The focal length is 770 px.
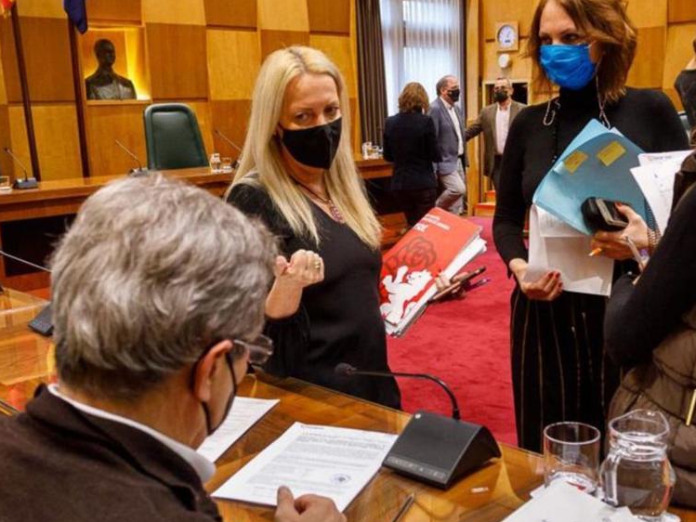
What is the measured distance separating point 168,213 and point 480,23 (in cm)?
907

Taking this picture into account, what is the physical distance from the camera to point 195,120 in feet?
19.2

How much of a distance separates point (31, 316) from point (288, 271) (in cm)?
119

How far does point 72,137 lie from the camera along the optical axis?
634cm

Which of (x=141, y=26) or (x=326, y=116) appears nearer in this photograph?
(x=326, y=116)

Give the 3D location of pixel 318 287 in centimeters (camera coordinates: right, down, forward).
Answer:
(-6, 6, 165)

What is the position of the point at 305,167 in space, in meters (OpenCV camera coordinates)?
(-0.10, -0.21, 1.74)

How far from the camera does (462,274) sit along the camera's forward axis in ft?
5.66

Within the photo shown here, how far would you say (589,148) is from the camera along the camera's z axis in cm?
161

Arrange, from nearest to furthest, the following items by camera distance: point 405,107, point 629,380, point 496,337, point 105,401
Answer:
1. point 105,401
2. point 629,380
3. point 496,337
4. point 405,107

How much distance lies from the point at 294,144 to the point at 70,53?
519 cm

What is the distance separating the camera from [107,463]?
732 millimetres

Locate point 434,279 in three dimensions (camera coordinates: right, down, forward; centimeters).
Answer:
(19, 4, 172)

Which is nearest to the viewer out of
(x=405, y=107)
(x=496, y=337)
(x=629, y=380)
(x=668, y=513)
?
(x=668, y=513)

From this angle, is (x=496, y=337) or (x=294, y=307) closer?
(x=294, y=307)

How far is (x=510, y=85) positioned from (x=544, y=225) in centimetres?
592

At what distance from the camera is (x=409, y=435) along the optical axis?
1258 millimetres

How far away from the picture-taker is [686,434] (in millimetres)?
1151

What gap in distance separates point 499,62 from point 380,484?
850 cm

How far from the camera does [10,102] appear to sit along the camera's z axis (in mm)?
6034

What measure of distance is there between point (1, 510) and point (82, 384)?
0.14 m

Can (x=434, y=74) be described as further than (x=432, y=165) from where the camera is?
Yes

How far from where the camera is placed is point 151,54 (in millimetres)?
6637
